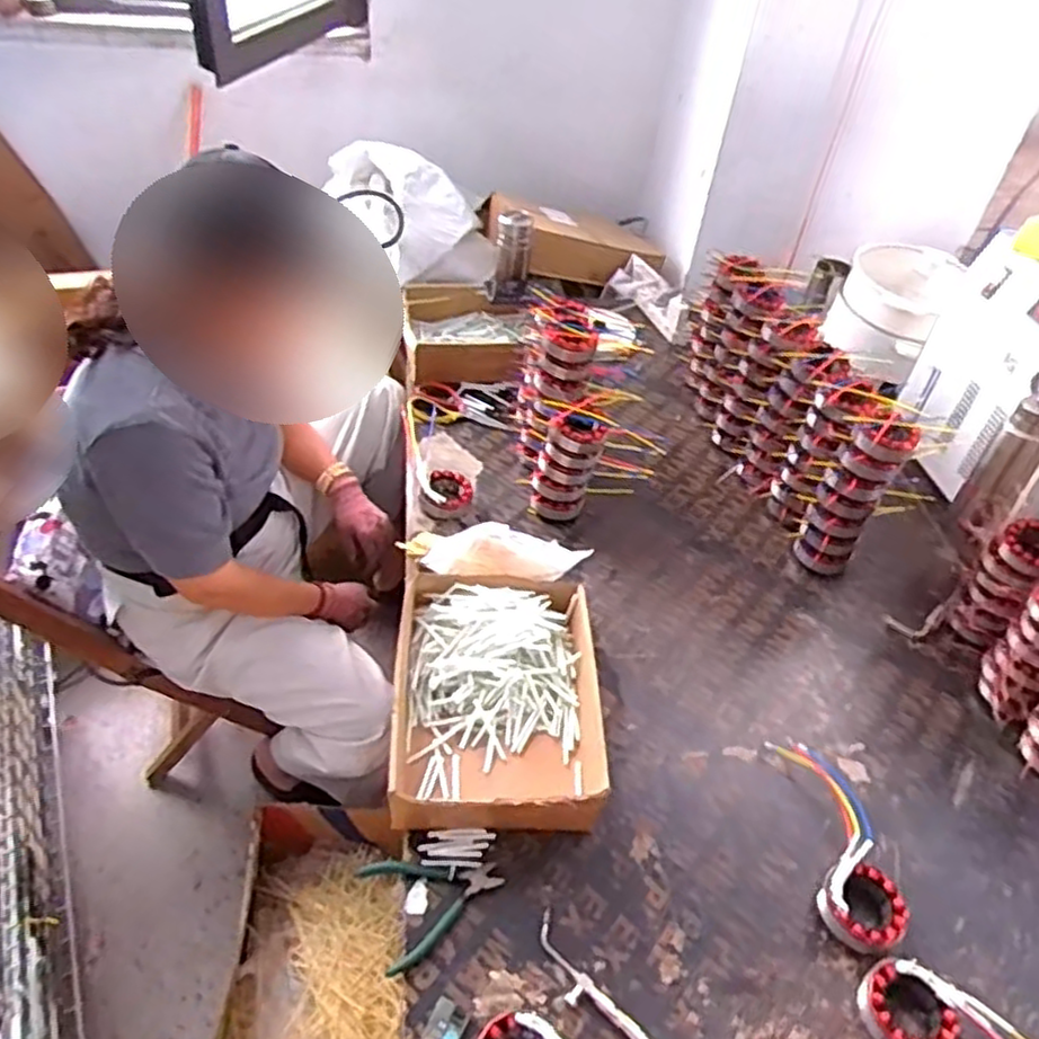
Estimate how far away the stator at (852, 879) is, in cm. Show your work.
Edge pixels: (789, 743), (882, 955)
Actual span across the view ≈ 27.4 cm
Span in the image = √((882 − 789)² + (955 − 743)²) = 232 px
Focal length ≈ 780 px
Depth = focal length × actual span ÷ span in the image = 780 × 27.4 ÷ 232 = 92.1 cm
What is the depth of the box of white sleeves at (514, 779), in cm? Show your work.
Edge pixels: (498, 577), (498, 831)
Actual span across the view ≈ 32.5 cm
Span in the image = 831 − 577 = 254 px
Depth = focal length × actual span ÷ span in the image = 780 × 32.5 ÷ 254 = 99.8 cm
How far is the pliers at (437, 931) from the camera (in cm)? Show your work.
Edge pixels: (358, 876), (502, 877)
Actual span across the view ≈ 15.5 cm
Span in the image = √((502 − 358)² + (877 − 876)²) = 144 px
Depth = focal length × actual span ÷ span in the image = 780 × 15.5 ÷ 144 = 84.0 cm
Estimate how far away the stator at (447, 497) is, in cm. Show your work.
Edge pixels: (421, 493), (474, 493)
Actual span across the view ≈ 8.7 cm
Span in the image = 474 − 421 = 53 px
Depth = focal length × actual span ÷ span in the image = 780 × 8.7 ÷ 53 = 128.0 cm
